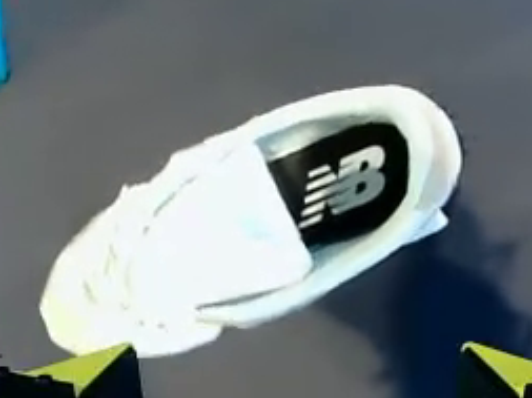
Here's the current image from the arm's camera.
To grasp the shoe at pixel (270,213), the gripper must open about 87 millimetres.
